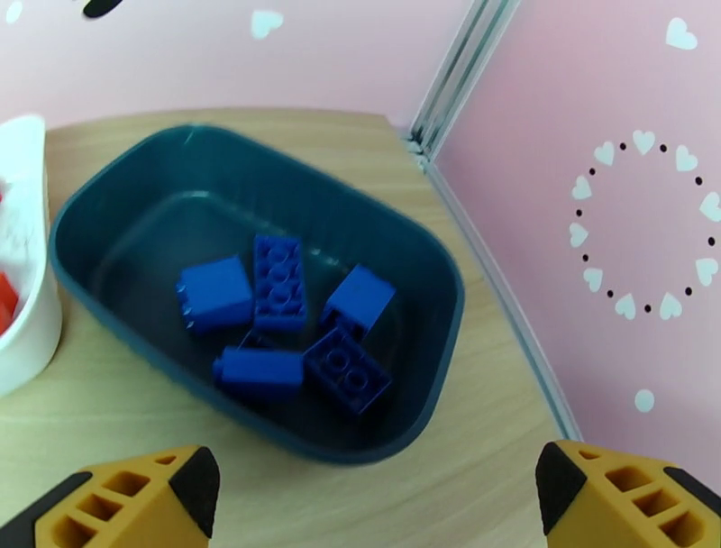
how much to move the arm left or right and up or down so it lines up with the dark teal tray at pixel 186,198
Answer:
0.152 meters left; 0.021 meters up
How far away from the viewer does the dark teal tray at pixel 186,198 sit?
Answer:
0.273 meters
